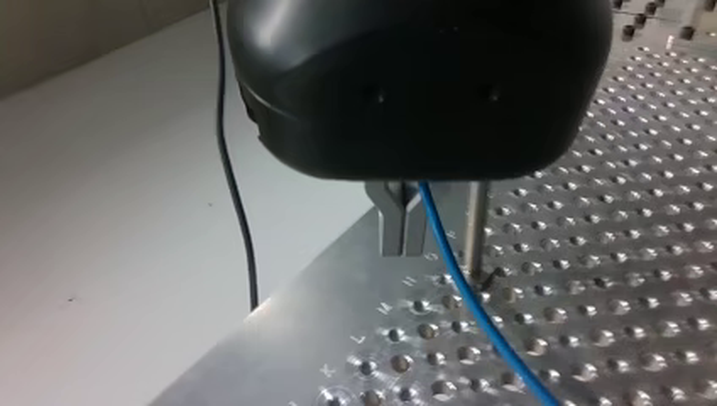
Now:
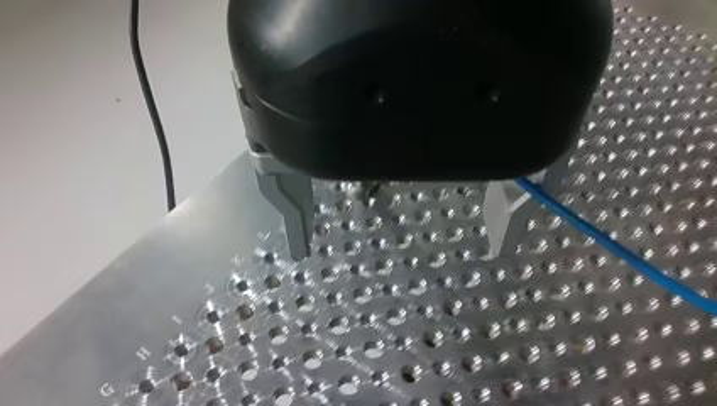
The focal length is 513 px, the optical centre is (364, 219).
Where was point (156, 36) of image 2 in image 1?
[247, 146]
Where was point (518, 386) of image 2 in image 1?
out of view
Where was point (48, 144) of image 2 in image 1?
[144, 248]
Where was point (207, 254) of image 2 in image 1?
[290, 363]
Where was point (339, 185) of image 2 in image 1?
[443, 277]
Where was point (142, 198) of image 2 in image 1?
[228, 299]
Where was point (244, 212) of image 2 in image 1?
[333, 311]
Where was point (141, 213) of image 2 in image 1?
[225, 314]
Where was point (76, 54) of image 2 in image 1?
[176, 166]
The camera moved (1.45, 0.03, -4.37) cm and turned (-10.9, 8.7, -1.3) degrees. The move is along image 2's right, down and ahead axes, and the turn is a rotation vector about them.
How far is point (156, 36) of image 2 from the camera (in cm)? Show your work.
Same point in image 1: (247, 146)
Lens distortion: small
Corrected for the turn = (247, 146) rotated by (10.9, -8.7, 1.3) degrees = (156, 32)
Shift in y = 32 - 36 = -4 px, too small to triangulate
Depth by eye: about 153.0 cm
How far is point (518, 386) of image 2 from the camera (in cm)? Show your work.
Same point in image 1: out of view, so can't triangulate
Depth by eye: about 23.2 cm
